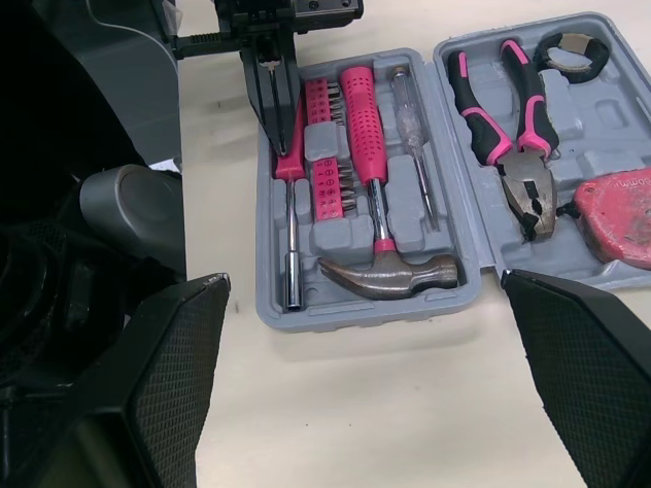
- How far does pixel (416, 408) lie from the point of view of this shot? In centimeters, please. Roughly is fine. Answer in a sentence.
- The estimated depth of pixel (416, 408) from the camera is 20 cm.
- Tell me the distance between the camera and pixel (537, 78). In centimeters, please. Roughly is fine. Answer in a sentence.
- The distance from the camera to pixel (537, 78) comes out to 26 cm.
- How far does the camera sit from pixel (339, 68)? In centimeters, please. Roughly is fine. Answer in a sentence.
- From the viewpoint of this photo, pixel (339, 68) is 30 cm away.
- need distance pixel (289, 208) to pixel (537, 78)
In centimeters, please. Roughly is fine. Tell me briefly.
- Straight-line distance, pixel (289, 208) to pixel (537, 78): 18 cm.
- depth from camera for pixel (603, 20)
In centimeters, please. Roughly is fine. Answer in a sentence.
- The z-distance from the camera to pixel (603, 20) is 27 cm.
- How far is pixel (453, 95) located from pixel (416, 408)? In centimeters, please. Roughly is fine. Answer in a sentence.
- The distance from pixel (453, 95) to pixel (416, 408) is 20 cm.
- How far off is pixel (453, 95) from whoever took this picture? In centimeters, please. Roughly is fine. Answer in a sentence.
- Relative to the camera, pixel (453, 95) sits at a depth of 27 cm.
